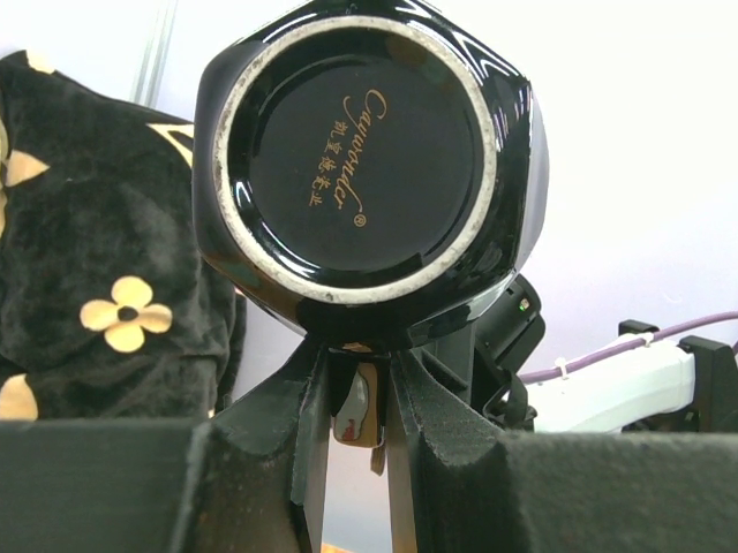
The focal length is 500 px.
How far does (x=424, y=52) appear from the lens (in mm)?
81

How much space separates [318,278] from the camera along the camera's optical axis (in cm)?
8.7

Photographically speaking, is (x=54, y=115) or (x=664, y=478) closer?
(x=664, y=478)

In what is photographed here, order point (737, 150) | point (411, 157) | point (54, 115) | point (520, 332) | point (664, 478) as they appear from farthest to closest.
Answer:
point (737, 150), point (54, 115), point (520, 332), point (411, 157), point (664, 478)

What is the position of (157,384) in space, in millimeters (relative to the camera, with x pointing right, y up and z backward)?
(-274, -140, -638)

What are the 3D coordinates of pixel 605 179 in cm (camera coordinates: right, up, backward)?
(34.7, 14.2, -73.1)

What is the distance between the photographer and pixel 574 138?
0.731 meters

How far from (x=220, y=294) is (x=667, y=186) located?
0.670 m

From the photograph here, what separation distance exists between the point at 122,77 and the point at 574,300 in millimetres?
792

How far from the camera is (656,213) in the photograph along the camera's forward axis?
2.385 ft

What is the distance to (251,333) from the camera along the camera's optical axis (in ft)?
2.716

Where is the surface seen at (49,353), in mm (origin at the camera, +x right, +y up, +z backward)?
(-382, -92, -583)

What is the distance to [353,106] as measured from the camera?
0.086 metres

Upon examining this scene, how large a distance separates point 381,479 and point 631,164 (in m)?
0.618

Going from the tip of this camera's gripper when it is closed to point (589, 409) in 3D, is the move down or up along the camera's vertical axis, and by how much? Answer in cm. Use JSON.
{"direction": "down", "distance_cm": 8.1}

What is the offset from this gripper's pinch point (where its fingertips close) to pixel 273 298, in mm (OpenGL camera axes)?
(-15, 16, 59)

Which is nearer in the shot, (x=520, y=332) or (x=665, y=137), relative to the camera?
(x=520, y=332)

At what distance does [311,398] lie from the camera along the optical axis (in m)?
0.094

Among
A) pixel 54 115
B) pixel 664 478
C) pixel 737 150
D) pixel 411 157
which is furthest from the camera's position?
pixel 737 150

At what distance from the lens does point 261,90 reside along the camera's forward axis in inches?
3.42

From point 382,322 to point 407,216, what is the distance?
1.9 cm

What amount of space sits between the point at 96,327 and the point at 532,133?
0.629 metres

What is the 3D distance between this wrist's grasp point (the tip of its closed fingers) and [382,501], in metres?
0.743

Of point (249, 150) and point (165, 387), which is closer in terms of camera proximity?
point (249, 150)

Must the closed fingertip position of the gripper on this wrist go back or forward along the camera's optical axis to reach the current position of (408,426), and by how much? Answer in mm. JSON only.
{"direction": "back", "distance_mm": 69}

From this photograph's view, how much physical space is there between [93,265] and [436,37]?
62.1 cm

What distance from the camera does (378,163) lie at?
0.281 feet
